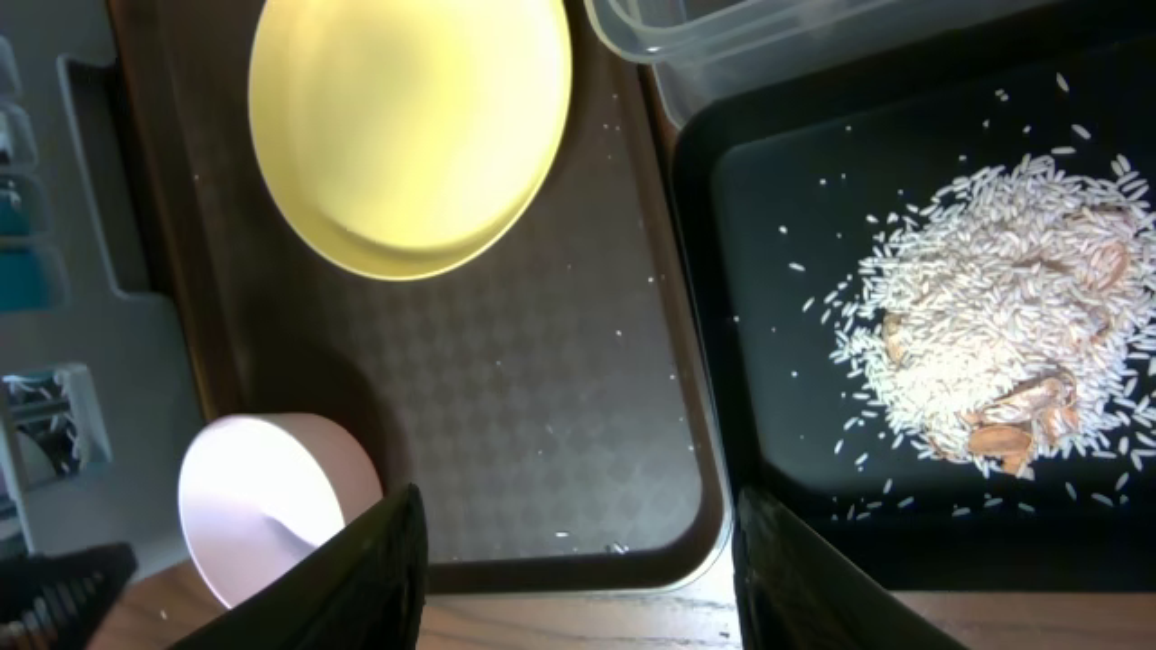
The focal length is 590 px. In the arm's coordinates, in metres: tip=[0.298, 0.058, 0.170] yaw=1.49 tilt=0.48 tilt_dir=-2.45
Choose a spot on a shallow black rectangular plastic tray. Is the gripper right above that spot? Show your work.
Shallow black rectangular plastic tray: at (869, 127)
Spot straight below the gripper: (708, 373)
Error right in the picture ≈ 0.058 m
Error up in the picture ≈ 0.100 m
Picture right, in the arm's axes = (cos(yaw), sin(yaw)) = (cos(1.49), sin(1.49)) = (0.081, 0.997)
Picture up, in the arm's axes = (-sin(yaw), cos(yaw)) = (-0.997, 0.081)
Move = error right × picture right + error up × picture up = 0.058 × (0.081, 0.997) + 0.100 × (-0.997, 0.081) = (-0.095, 0.066) m
New position = tip + move = (0.298, 0.058) + (-0.095, 0.066) = (0.203, 0.124) m
Length of the move = √((-0.095)² + 0.066²) = 0.116 m
Lined up (within 0.02 m)? 0.116 ≥ 0.02, so no
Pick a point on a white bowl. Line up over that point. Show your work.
White bowl: at (279, 477)
Spot straight below the gripper: (708, 373)
Error right in the picture ≈ -0.257 m
Error up in the picture ≈ -0.082 m
Picture right, in the arm's axes = (cos(yaw), sin(yaw)) = (cos(1.49), sin(1.49)) = (0.081, 0.997)
Picture up, in the arm's axes = (-sin(yaw), cos(yaw)) = (-0.997, 0.081)
Move = error right × picture right + error up × picture up = -0.257 × (0.081, 0.997) + (-0.082) × (-0.997, 0.081) = (0.061, -0.263) m
New position = tip + move = (0.298, 0.058) + (0.061, -0.263) = (0.359, -0.205) m
Length of the move = √(0.061² + (-0.263)²) = 0.270 m
Lined up to begin with (within 0.02 m)? 0.270 ≥ 0.02, so no
